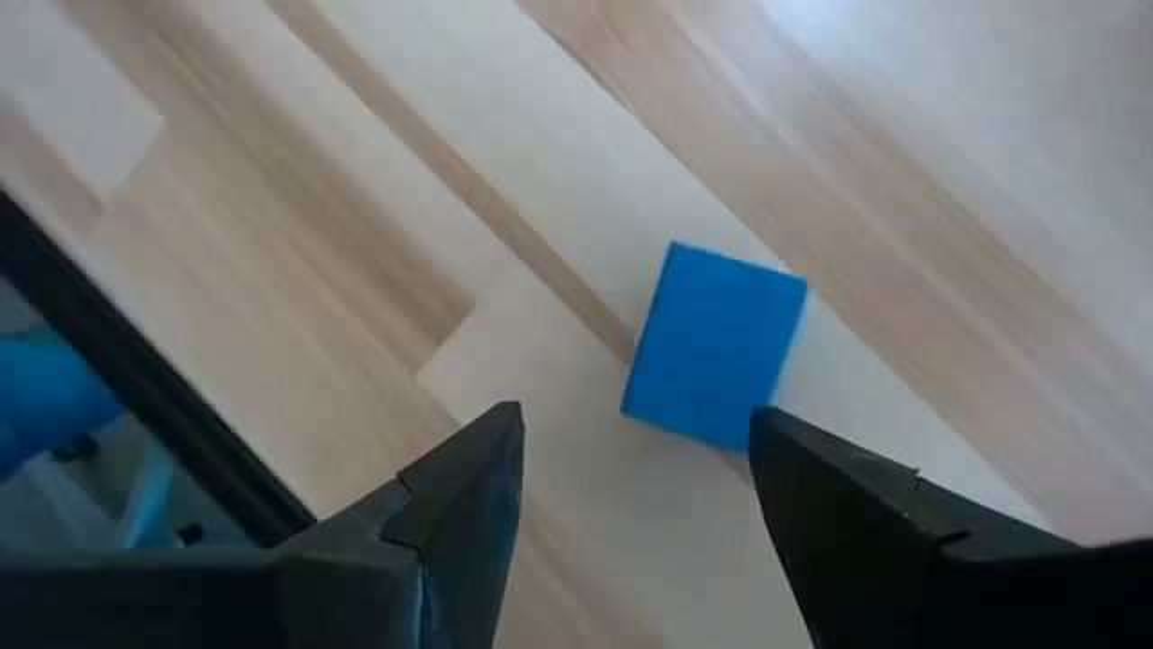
width of the small bright-blue block in scene: 29 millimetres
sensor-to-small bright-blue block distance: 122 millimetres
